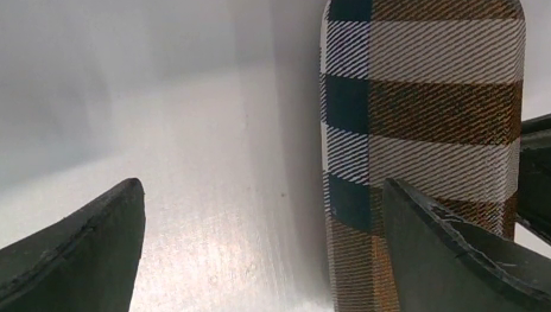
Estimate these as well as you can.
**Question:** Quick one: depth of point (x=405, y=223)?
**Answer:** approximately 12.4 cm

**Question:** How far into the scene is point (x=7, y=294), counting from the camera?
**Answer:** approximately 7.2 cm

**Question:** How much is the distance from point (x=163, y=33) to point (x=374, y=30)?
**Answer:** approximately 6.6 cm

**Question:** Is the distance from the camera to point (x=163, y=33) greater than the distance to point (x=276, y=141)?
**Answer:** no

**Question:** Seen from the camera, which is farther off, point (x=374, y=30) or point (x=325, y=262)?
**Answer:** point (x=325, y=262)

**Question:** What distance is point (x=355, y=191) from the camera at?
**Answer:** approximately 16.4 cm

